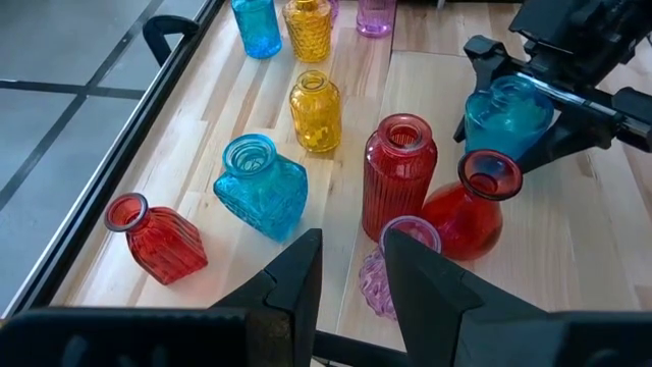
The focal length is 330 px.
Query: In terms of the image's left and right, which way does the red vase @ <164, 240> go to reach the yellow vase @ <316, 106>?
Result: right
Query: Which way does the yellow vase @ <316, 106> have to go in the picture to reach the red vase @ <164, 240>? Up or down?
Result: down
